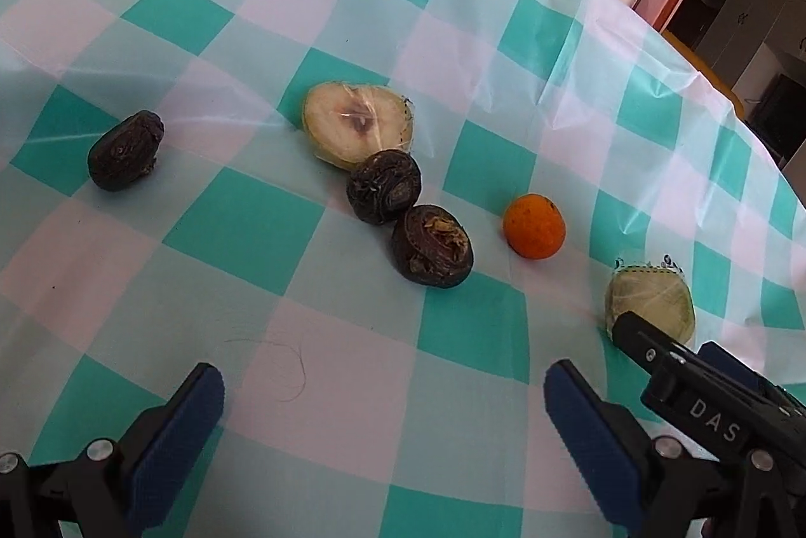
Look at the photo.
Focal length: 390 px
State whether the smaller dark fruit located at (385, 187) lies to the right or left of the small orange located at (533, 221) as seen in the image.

Left.

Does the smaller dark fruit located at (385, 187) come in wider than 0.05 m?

No.

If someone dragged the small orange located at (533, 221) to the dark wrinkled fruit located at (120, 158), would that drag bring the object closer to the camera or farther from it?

Closer.

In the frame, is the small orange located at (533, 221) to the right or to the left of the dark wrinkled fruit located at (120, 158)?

Right.

